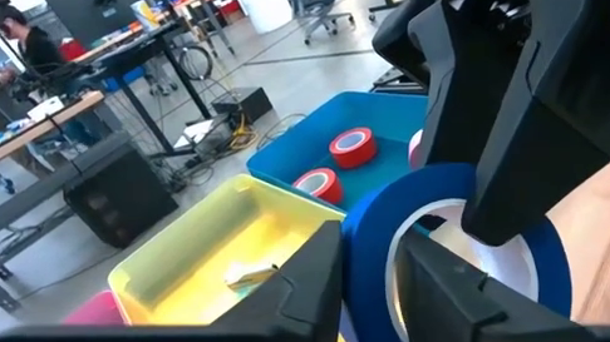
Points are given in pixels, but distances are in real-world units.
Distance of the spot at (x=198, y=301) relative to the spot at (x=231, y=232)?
4.0 inches
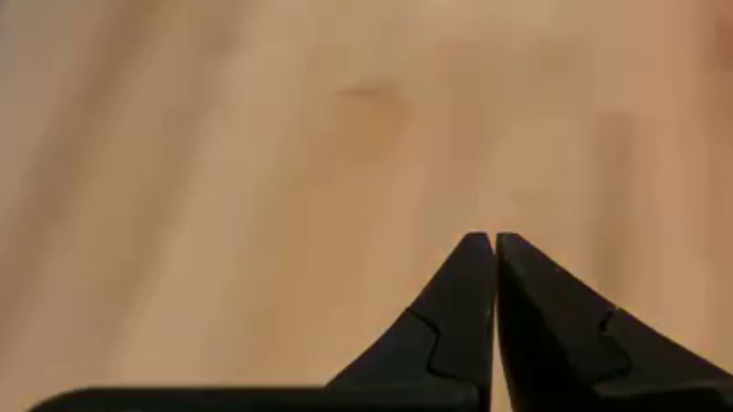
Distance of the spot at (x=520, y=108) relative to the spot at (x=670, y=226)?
3.3 inches
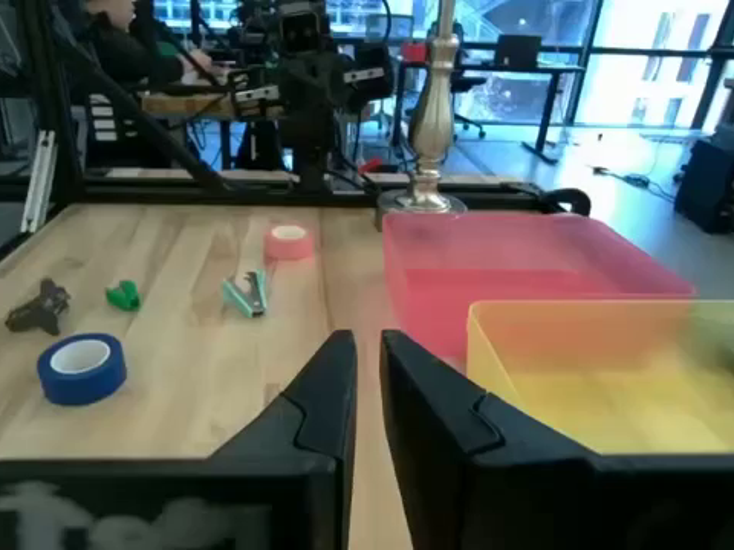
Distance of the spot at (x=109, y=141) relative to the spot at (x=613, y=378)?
71.0 inches
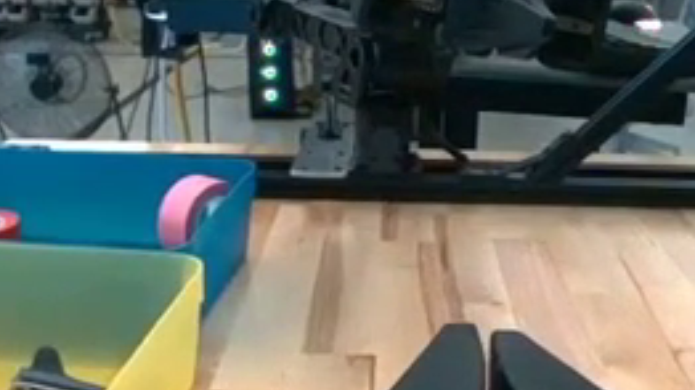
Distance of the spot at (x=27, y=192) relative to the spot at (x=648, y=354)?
13.9 inches
